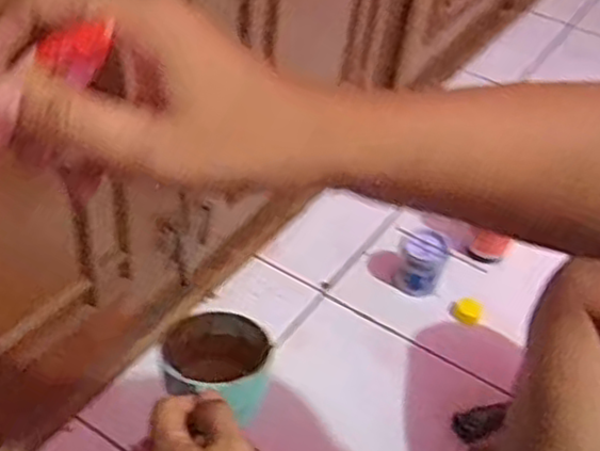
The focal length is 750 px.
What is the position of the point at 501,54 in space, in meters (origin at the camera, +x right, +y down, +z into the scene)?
(0.371, -0.313, 1.444)

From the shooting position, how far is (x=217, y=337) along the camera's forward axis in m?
0.555

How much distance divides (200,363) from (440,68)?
91.0 cm

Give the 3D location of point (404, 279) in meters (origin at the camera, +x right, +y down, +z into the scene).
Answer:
(0.126, 0.067, 0.916)

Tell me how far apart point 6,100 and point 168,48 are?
6.1cm

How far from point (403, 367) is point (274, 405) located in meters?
0.163

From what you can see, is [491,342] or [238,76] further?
[491,342]

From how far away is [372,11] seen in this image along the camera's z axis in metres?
1.182

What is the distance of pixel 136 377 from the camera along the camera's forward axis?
0.776 metres

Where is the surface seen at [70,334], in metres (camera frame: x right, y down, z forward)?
(-0.211, 0.100, 0.675)

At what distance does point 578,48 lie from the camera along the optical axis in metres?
1.491

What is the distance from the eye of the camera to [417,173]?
1.067 feet

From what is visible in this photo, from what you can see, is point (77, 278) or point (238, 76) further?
point (77, 278)

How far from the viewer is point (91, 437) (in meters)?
0.713

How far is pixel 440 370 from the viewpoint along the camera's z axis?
835mm

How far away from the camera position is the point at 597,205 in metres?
0.355

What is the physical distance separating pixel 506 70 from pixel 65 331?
106.0cm

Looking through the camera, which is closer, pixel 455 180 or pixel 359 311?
pixel 455 180

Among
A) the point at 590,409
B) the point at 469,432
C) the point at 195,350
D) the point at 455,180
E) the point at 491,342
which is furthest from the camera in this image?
the point at 491,342

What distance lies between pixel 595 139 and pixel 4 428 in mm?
530

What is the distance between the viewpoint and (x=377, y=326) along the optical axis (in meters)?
0.858

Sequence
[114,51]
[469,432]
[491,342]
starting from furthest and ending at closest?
[491,342], [469,432], [114,51]

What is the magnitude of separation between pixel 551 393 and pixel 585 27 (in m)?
1.083
